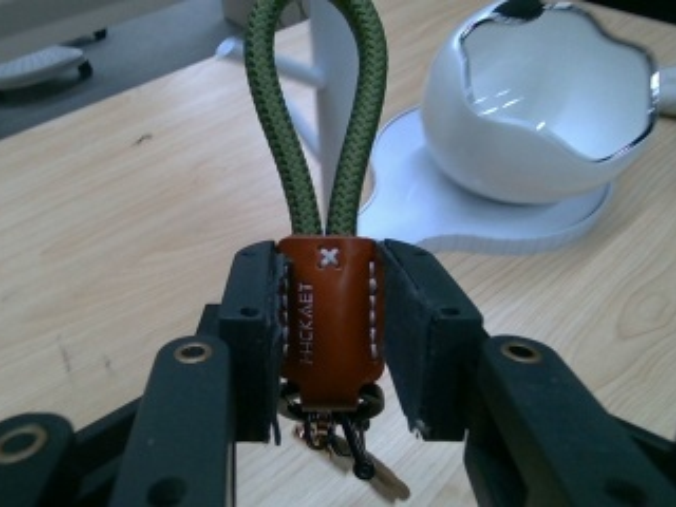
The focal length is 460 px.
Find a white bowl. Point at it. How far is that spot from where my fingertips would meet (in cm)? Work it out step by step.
Where the fingertips would meet: at (322, 284), depth ≈ 11.4 cm
White bowl: at (541, 91), depth ≈ 31.4 cm
Forward = object depth − fingertip depth = 31.4 − 11.4 = 20.0 cm
Right of the fingertips ≈ 16.8 cm
Down from the fingertips ≈ -11.9 cm
Distance = √(forward² + right² + down²) = √(20.0² + 16.8² + (-11.9)²) = 28.7 cm
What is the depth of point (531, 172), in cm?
25.2
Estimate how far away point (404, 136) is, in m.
0.37
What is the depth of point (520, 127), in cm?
23.8
